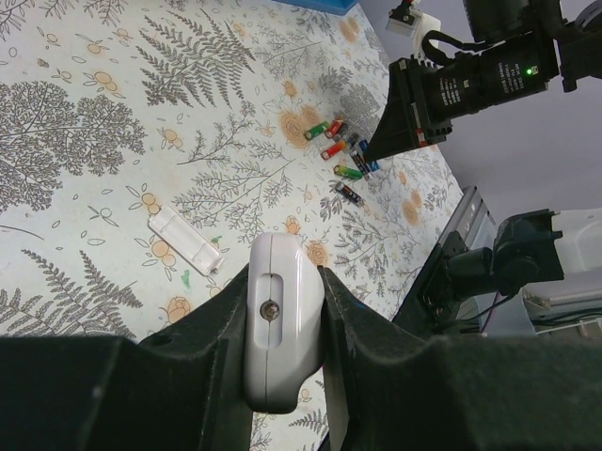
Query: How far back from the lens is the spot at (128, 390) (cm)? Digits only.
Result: 4
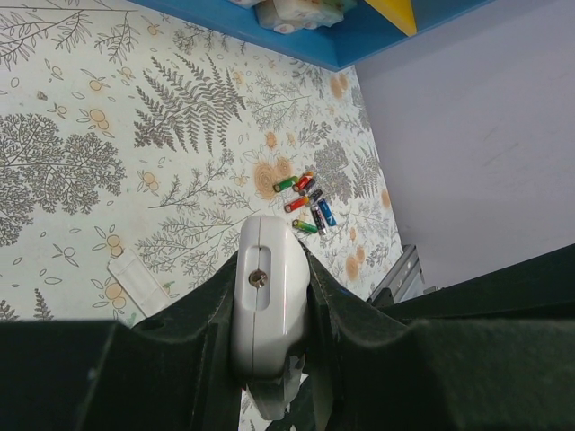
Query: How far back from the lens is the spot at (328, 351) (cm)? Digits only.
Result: 7
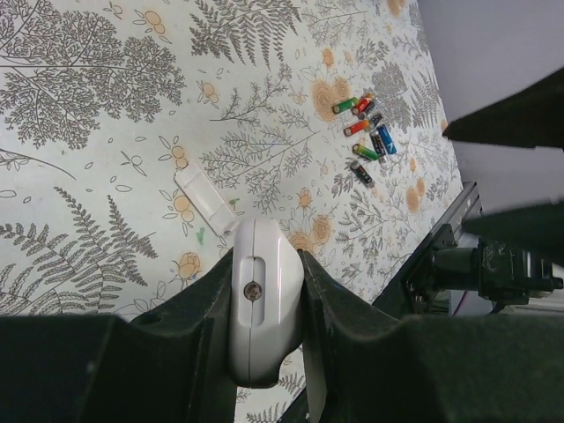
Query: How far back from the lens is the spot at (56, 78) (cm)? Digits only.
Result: 20
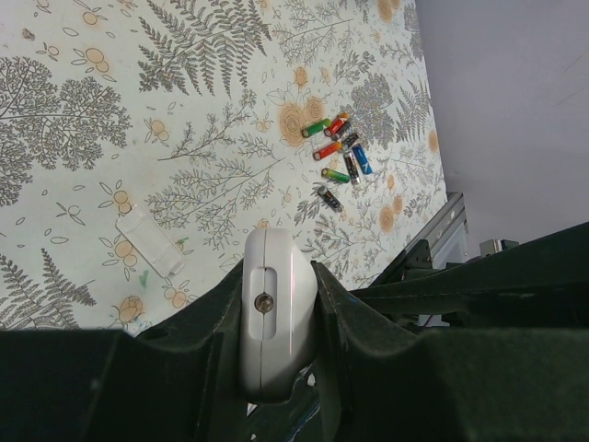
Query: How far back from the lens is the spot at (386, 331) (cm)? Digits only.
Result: 8
